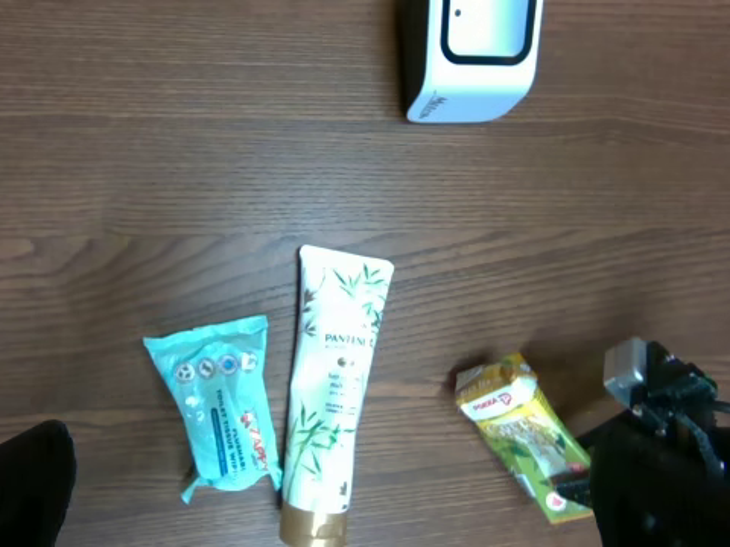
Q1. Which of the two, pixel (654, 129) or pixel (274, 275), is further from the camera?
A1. Pixel (654, 129).

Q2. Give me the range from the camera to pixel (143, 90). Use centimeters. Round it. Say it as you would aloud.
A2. Thirty-six centimetres.

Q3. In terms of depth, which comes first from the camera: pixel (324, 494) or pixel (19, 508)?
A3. Pixel (19, 508).

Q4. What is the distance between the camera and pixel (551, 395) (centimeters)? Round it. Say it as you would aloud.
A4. Forty-four centimetres.

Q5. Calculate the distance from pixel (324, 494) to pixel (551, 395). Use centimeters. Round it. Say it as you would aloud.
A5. Twenty-two centimetres.

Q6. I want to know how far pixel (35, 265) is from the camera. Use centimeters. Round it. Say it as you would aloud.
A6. Thirty-three centimetres.

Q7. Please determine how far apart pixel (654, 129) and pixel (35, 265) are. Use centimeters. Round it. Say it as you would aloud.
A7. Fifty-five centimetres.

